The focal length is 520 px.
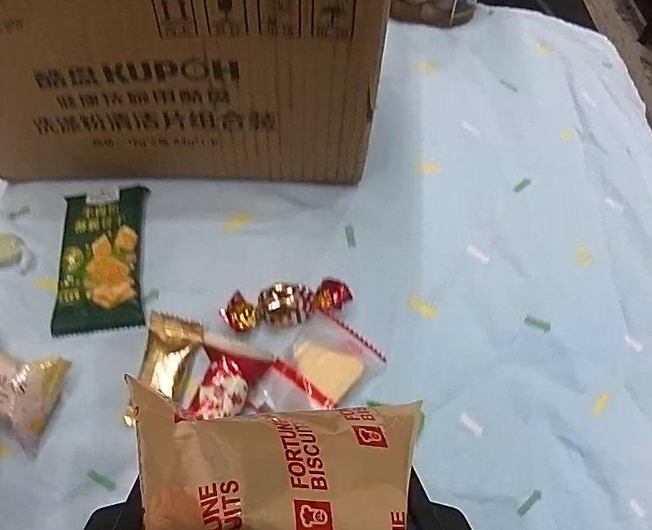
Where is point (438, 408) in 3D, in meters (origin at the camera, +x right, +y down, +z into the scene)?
(0.056, 0.068, 0.239)

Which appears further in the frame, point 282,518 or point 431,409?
point 431,409

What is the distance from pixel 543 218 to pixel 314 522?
0.875 feet

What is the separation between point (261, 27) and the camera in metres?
0.196

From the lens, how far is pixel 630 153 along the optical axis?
0.330 m

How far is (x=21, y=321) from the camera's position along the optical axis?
0.818ft

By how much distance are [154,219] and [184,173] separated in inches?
1.24

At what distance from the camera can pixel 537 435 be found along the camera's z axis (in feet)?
0.766

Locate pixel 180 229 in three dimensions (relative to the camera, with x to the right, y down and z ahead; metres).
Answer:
(-0.081, -0.021, 0.280)

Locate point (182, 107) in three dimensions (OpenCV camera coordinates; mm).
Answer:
(-69, -79, 238)

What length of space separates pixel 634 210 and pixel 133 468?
1.120 ft

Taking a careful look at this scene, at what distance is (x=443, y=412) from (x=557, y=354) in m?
0.074

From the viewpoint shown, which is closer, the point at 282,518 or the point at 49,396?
the point at 282,518

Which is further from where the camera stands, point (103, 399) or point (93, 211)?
point (93, 211)

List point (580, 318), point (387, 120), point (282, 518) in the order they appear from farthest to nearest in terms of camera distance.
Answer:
point (387, 120), point (580, 318), point (282, 518)

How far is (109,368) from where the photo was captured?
240 mm

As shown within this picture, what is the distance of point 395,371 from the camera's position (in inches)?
9.72

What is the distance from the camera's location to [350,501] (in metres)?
0.082

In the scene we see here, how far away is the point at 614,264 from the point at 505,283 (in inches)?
3.20

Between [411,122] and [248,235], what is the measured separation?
13.5cm

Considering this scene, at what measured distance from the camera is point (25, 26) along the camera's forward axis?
183 mm

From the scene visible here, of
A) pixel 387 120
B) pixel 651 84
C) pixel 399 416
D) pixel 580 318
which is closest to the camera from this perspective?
pixel 399 416

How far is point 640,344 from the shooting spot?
25.9 cm
